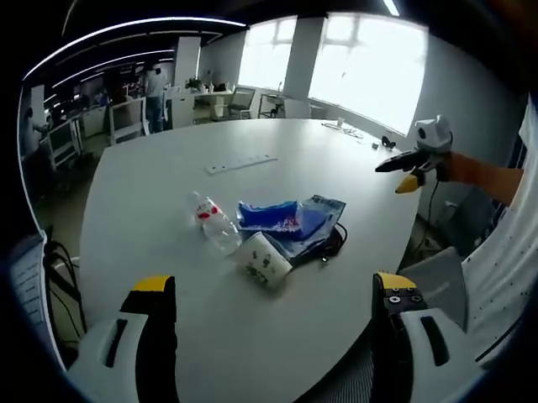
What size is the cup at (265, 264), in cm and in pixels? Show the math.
Actual size ~ 8.8 cm
Edges: (243, 242), (282, 281)
Size in the image = sqrt((282 - 243)**2 + (281 - 242)**2) = 55 px
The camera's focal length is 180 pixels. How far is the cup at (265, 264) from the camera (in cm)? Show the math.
Distance = focal length * actual size / size in the image = 180 * 8.8 / 55 = 28.8 cm
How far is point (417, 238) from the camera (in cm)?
158.5
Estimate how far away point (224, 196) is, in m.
0.46
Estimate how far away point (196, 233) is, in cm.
34.7
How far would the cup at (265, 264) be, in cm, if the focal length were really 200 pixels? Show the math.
Distance = focal length * actual size / size in the image = 200 * 8.8 / 55 = 32.0 cm
